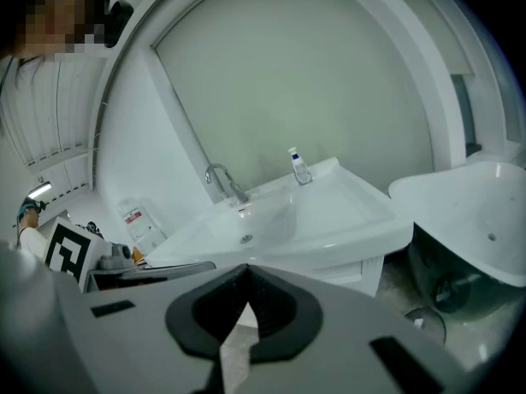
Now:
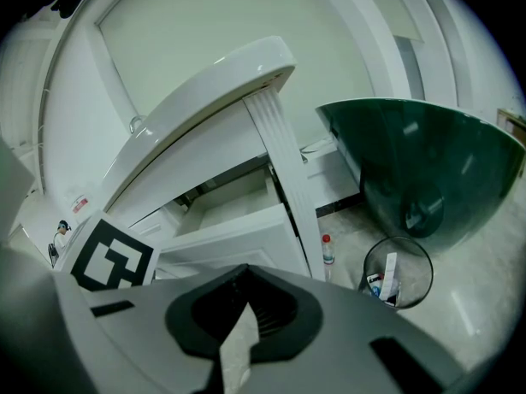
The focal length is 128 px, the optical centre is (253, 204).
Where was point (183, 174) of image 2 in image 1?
hidden
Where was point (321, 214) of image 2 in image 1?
hidden
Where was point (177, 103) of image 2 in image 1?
[320, 258]
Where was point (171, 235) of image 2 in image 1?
hidden
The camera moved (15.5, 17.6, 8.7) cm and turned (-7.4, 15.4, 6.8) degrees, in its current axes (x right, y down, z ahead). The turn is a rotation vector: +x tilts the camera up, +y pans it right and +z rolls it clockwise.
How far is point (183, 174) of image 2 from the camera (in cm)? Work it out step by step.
Match in image 1: hidden, so can't triangulate
Depth ≈ 21.8 cm
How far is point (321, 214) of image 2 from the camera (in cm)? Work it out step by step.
Match in image 1: hidden, so can't triangulate
Depth ≈ 80.9 cm
